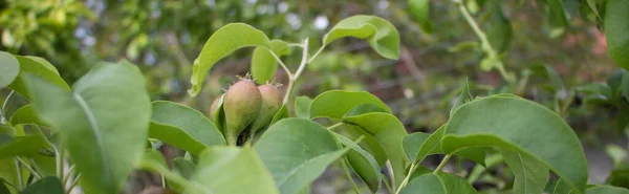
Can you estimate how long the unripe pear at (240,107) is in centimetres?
3.7 centimeters
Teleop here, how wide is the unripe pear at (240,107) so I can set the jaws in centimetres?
2.0 centimeters
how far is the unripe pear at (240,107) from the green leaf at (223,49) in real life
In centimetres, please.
5.5 centimeters
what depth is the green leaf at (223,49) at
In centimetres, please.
45.2 centimeters
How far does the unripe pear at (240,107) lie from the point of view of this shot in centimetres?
41.1 centimeters
